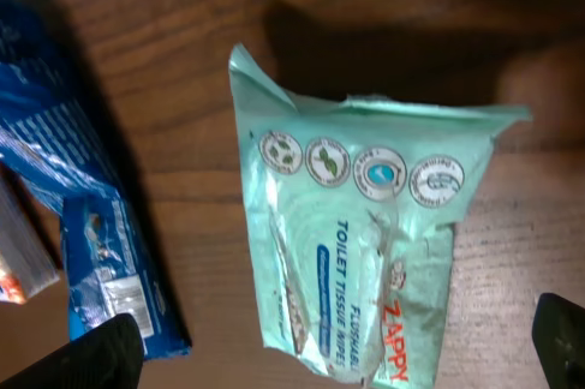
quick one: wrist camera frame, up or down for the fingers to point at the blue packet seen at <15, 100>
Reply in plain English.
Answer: Up in the wrist-cam view.
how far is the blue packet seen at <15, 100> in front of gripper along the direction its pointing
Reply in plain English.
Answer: About 6.9cm along the axis.
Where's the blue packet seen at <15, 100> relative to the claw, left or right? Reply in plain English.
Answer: Left, no doubt.
